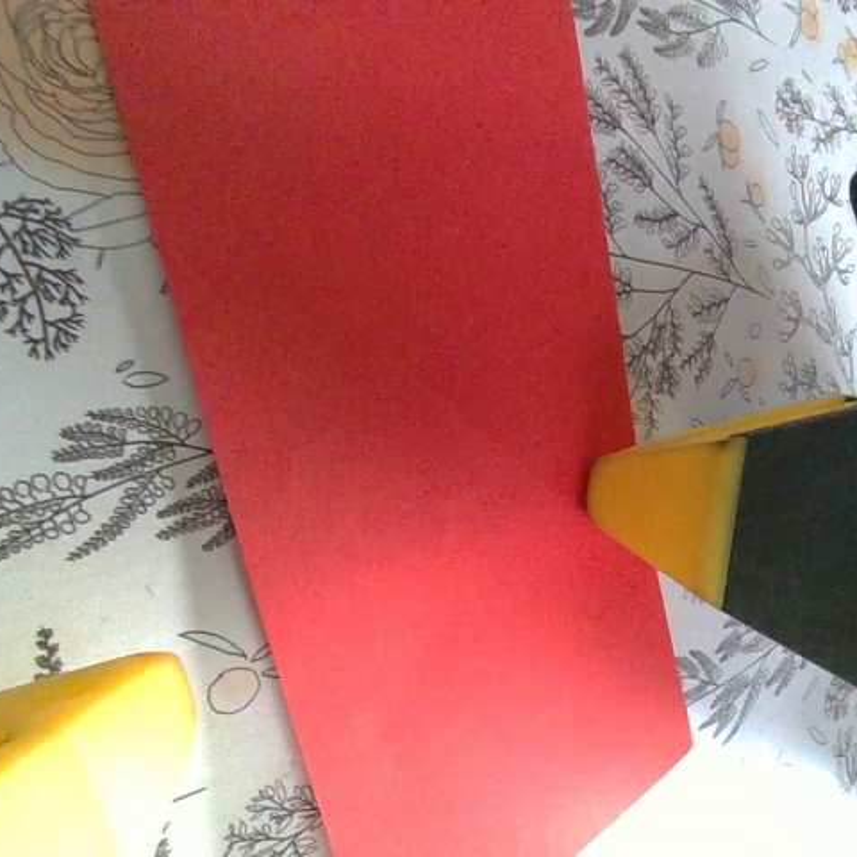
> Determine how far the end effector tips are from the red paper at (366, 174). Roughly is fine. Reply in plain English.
About 97 mm.
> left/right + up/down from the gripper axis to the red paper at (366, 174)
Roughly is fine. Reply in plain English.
Move 32 mm to the left and 58 mm up.
